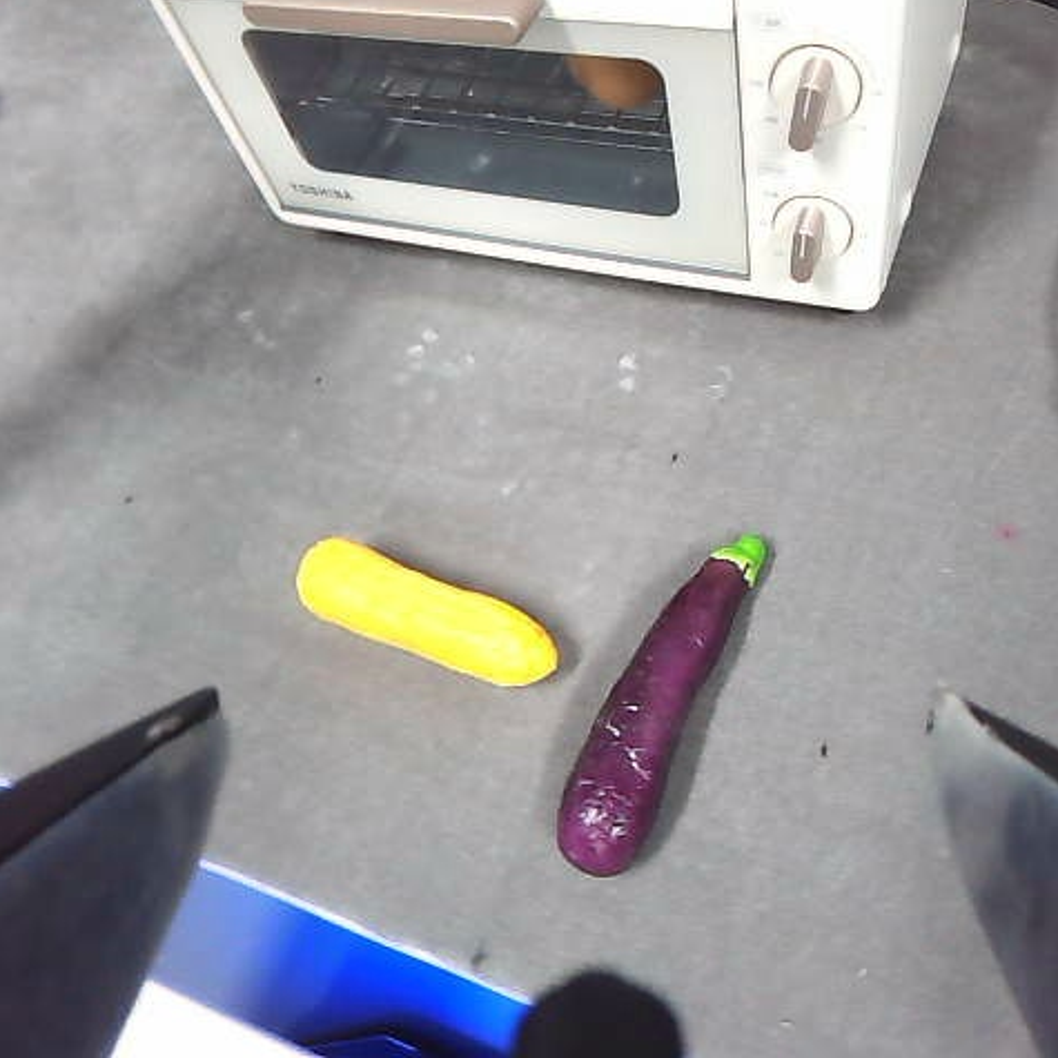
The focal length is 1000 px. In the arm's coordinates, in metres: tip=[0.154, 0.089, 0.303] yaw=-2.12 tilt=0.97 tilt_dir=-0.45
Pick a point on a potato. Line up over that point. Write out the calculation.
Potato: pixel (613, 81)
Where the gripper would land: (678, 1027)
Gap right in the image ≈ -0.004 m
Gap up in the image ≈ 0.346 m
Image right, in the arm's axes = (cos(yaw), sin(yaw)) = (cos(-2.12), sin(-2.12)) = (-0.522, -0.853)
Image up, in the arm's axes = (-sin(yaw), cos(yaw)) = (0.853, -0.522)
Move = gap right * image right + gap up * image up = -0.004 * (-0.522, -0.853) + 0.346 * (0.853, -0.522) = (0.297, -0.177) m
New position = tip + move = (0.154, 0.089) + (0.297, -0.177) = (0.451, -0.088) m
Length of the move = sqrt(0.297^2 + (-0.177)^2) = 0.346 m
Lined up before moving (within 0.02 m)? 0.346 >= 0.02, so no
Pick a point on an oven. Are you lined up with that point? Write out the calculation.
Oven: pixel (876, 81)
Where the gripper would land: (678, 1027)
Gap right in the image ≈ 0.098 m
Gap up in the image ≈ 0.304 m
Image right, in the arm's axes = (cos(yaw), sin(yaw)) = (cos(-2.12), sin(-2.12)) = (-0.522, -0.853)
Image up, in the arm's axes = (-sin(yaw), cos(yaw)) = (0.853, -0.522)
Move = gap right * image right + gap up * image up = 0.098 * (-0.522, -0.853) + 0.304 * (0.853, -0.522) = (0.208, -0.242) m
New position = tip + move = (0.154, 0.089) + (0.208, -0.242) = (0.362, -0.153) m
Length of the move = sqrt(0.208^2 + (-0.242)^2) = 0.319 m
Lined up (within 0.02 m)? 0.319 >= 0.02, so no
